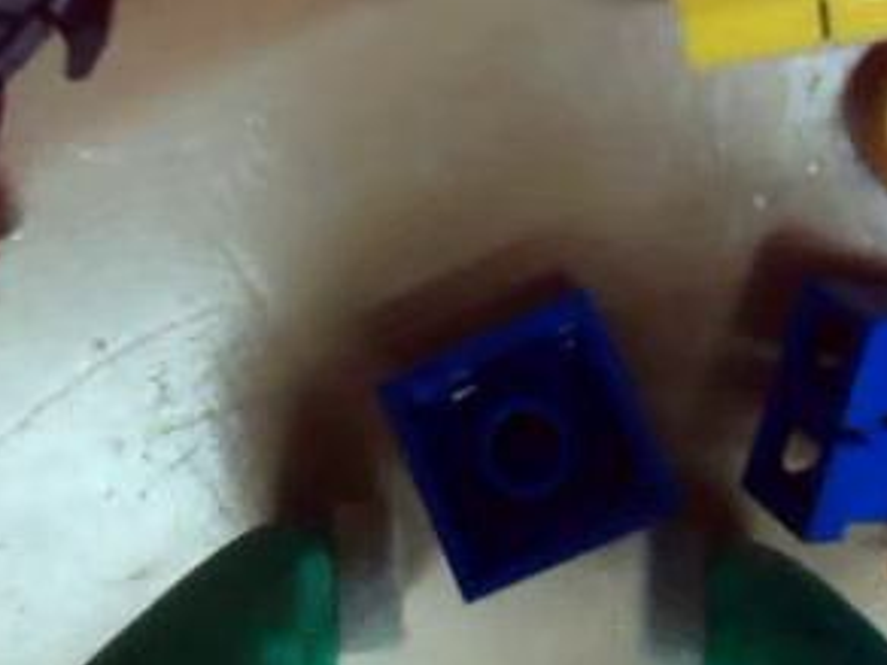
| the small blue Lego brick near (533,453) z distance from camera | 4.9 inches |
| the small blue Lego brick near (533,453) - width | 1.1 inches |
